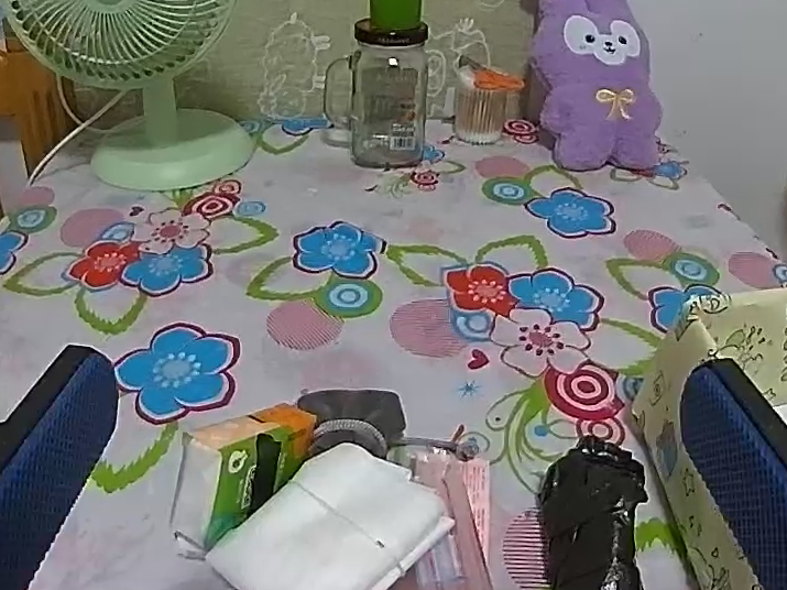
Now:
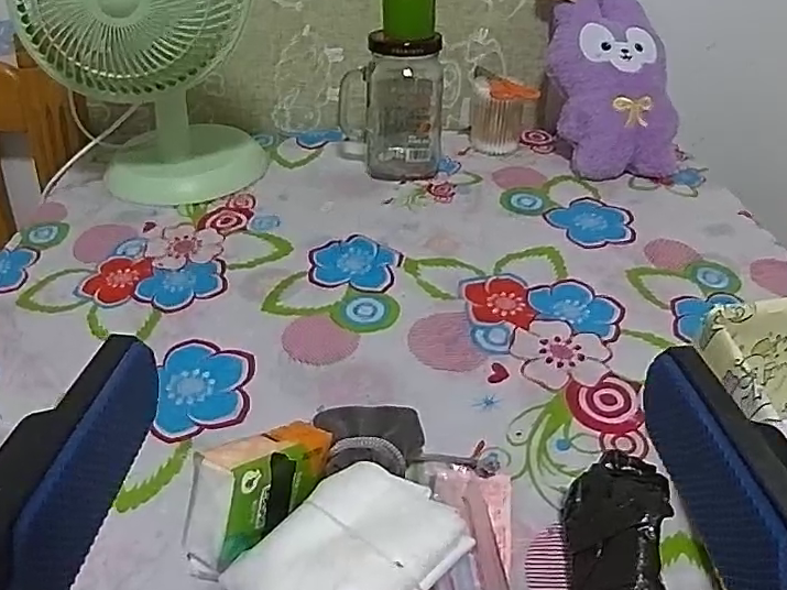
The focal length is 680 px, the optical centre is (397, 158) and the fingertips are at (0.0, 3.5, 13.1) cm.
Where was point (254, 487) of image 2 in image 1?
[240, 467]
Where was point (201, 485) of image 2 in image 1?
[189, 466]
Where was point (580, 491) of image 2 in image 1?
[557, 476]
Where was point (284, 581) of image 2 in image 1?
[269, 561]
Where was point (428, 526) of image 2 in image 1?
[409, 508]
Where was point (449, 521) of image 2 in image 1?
[429, 502]
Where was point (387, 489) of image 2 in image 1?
[370, 471]
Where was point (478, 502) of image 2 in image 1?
[457, 485]
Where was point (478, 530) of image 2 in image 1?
[457, 512]
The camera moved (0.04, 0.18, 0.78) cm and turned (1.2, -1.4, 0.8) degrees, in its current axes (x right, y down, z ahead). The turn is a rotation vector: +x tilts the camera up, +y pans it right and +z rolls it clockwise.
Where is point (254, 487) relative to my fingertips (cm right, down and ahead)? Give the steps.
Same point in image 1: (240, 467)
Lens distortion: too large to triangulate
Depth by eye ≈ 25.8 cm
Right of the camera ≈ -6.0 cm
Down from the camera ≈ 13.8 cm
From the fingertips = (right, down, depth) - fingertips = (-6.0, 13.8, 25.8) - (0.0, 3.5, 13.1) = (-6.0, 10.3, 12.7) cm
Between the fingers? no
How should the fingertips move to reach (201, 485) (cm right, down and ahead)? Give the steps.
Same point in image 1: (189, 466)
Lens distortion: too large to triangulate
Depth by eye ≈ 25.1 cm
Right of the camera ≈ -8.1 cm
Down from the camera ≈ 13.6 cm
From the fingertips = (right, down, depth) - fingertips = (-8.1, 13.6, 25.1) - (0.0, 3.5, 13.1) = (-8.1, 10.1, 12.0) cm
Between the fingers? no
